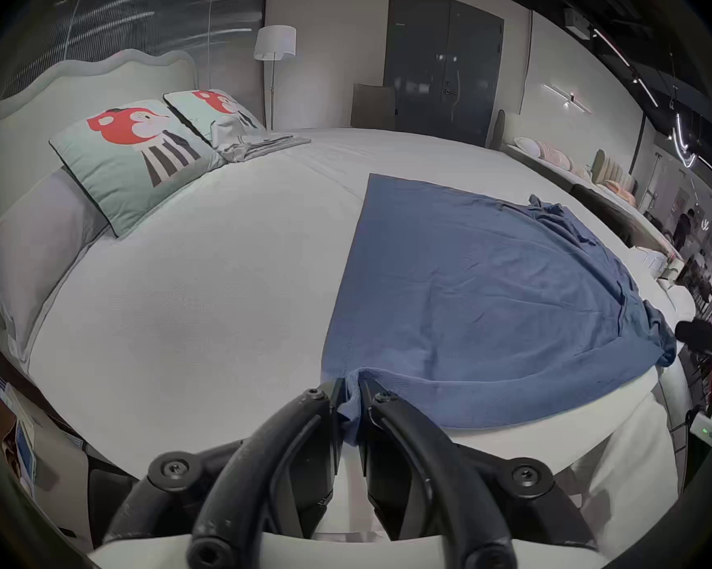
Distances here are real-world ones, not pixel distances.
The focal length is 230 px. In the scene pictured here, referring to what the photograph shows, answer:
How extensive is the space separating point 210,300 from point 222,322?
36 mm

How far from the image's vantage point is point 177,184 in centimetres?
40.7

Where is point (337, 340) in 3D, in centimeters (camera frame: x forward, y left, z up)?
(18.6, 1.5, -4.6)

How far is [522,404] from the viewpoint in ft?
0.447

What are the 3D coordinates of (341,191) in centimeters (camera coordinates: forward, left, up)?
(39.6, 2.5, 16.9)

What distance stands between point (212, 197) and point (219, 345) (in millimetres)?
357

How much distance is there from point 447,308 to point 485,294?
52mm

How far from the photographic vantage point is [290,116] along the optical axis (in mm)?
2136

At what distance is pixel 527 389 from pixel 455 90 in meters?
3.221

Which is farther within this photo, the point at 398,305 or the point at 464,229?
the point at 464,229

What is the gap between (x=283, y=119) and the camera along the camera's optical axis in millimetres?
2149

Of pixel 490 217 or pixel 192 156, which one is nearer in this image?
pixel 490 217

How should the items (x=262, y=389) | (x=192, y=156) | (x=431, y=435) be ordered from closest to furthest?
(x=431, y=435), (x=262, y=389), (x=192, y=156)

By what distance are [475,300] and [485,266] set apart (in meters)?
0.066

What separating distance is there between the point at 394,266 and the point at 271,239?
158 millimetres

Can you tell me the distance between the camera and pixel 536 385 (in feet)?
0.474

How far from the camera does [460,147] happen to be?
96.3 centimetres

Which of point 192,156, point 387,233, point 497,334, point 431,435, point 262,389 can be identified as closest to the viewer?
point 431,435

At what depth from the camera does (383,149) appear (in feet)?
2.260

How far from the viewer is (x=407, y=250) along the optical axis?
27.4cm

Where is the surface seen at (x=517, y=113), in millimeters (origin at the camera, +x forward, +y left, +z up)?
(2013, -2160, 2294)

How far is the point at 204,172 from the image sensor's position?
49.8cm

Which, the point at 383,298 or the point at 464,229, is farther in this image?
the point at 464,229
